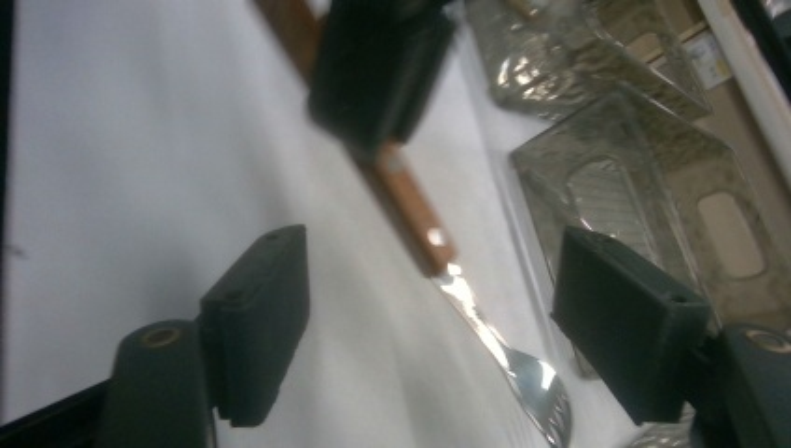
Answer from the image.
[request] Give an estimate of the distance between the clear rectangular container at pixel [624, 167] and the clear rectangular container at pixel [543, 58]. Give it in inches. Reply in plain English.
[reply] Just about 3.4 inches.
